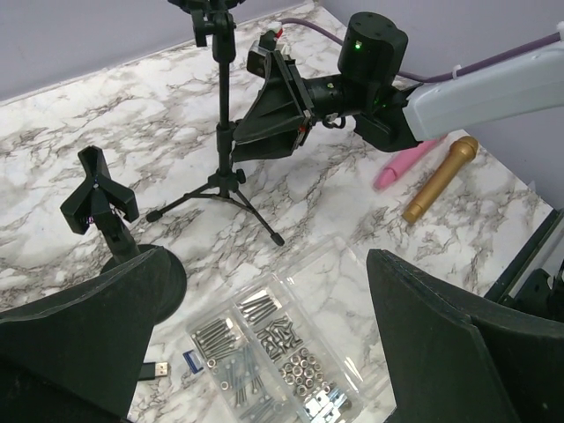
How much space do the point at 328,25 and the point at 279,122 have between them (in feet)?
1.773

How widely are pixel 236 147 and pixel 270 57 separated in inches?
4.63

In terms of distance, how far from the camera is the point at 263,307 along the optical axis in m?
0.465

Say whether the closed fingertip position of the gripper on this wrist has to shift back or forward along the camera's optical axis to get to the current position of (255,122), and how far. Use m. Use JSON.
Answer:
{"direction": "forward", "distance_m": 0.250}

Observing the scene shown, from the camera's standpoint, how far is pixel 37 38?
20.07 inches

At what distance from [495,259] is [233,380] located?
47.4 centimetres

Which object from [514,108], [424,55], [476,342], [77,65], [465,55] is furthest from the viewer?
[424,55]

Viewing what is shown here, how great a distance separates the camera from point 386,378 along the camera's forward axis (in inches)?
18.07

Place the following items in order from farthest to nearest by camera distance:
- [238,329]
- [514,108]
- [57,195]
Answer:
1. [57,195]
2. [238,329]
3. [514,108]

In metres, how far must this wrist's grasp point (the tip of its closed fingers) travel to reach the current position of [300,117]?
0.286

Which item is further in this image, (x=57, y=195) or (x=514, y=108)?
(x=57, y=195)

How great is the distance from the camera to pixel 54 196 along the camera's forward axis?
48.2 centimetres

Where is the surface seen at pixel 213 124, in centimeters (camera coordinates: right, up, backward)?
(-12.3, 15.8, -59.8)

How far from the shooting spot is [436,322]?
86mm

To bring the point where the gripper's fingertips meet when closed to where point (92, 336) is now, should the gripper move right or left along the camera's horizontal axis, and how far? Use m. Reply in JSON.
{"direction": "left", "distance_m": 0.044}

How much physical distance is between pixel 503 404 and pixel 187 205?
0.492m

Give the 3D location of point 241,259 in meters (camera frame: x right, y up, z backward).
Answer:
(-0.062, -0.063, -0.495)

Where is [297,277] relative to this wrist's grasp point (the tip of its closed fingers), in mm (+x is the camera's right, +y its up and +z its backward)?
(25, -70, -351)

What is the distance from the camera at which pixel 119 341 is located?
0.105 metres

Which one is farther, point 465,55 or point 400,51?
point 465,55

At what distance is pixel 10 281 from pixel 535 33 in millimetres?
881

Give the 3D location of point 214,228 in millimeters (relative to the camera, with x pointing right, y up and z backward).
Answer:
(-103, -19, -509)

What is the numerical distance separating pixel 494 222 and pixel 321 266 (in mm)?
354

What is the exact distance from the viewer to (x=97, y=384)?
9.2 centimetres

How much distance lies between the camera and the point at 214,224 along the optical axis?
1.680ft

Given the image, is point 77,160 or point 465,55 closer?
point 77,160

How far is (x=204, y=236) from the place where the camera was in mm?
500
